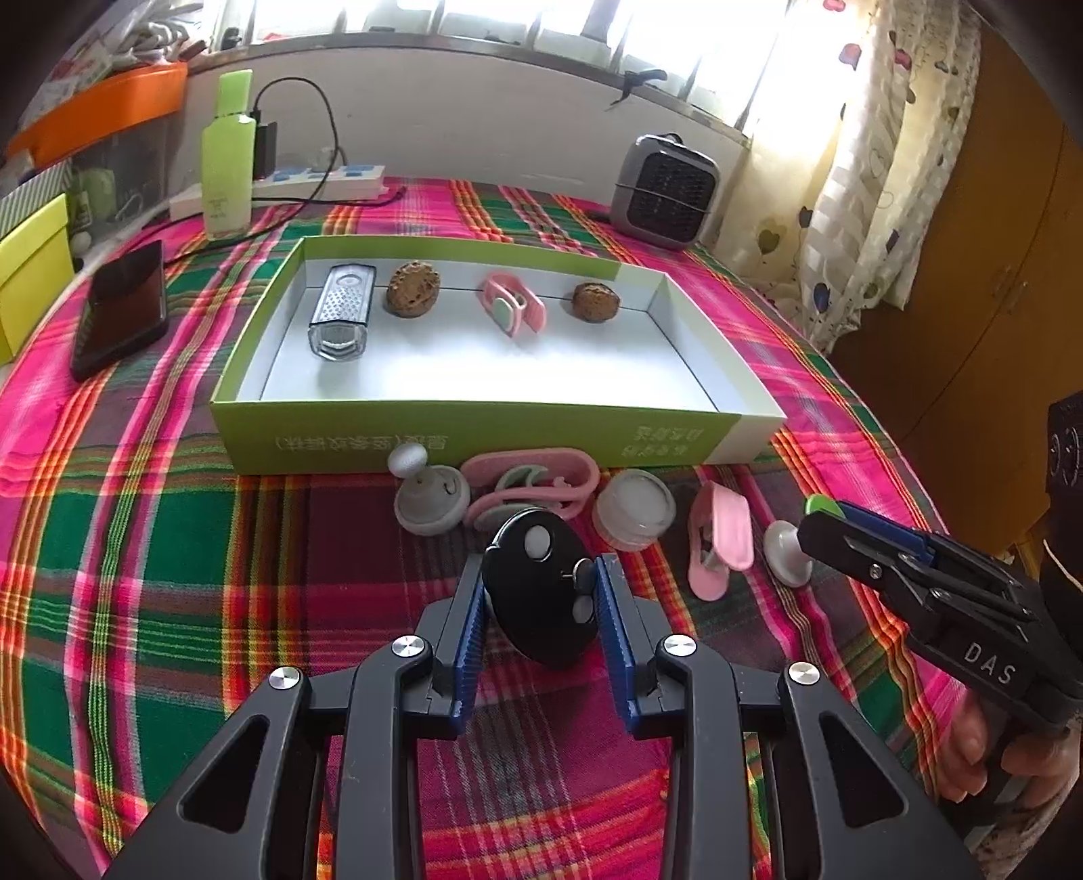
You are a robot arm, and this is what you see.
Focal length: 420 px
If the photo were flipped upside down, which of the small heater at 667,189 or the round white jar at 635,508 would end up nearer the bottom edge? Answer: the small heater
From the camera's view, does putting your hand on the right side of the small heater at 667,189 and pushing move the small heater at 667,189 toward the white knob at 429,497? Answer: yes
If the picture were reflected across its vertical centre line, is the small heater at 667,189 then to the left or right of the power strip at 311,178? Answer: left
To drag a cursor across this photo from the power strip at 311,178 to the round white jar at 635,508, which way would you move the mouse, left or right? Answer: right
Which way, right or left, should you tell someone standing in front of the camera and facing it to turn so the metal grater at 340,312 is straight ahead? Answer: right
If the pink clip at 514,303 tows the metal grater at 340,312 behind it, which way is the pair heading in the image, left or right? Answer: right
